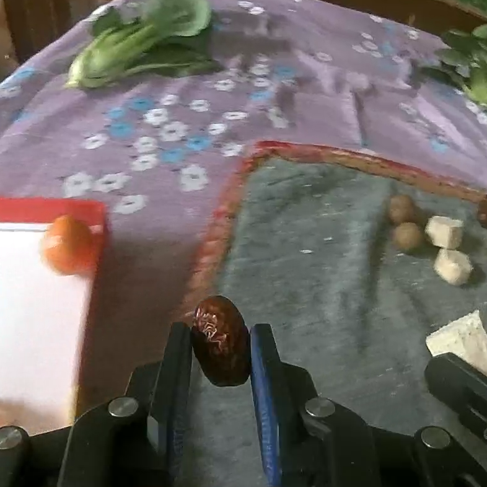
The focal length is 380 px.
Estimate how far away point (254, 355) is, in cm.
10.4
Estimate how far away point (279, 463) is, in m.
0.07
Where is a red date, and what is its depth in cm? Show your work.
Pixel: (221, 341)
Endpoints: (216, 295), (225, 386)
Apparent span = √((225 - 216)² + (386 - 295)²) = 91 px
Actual span ≈ 3.0 cm
Distance = focal length · actual span / apparent span = 380 · 3.0 / 91 = 12.5 cm
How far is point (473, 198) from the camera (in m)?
0.29
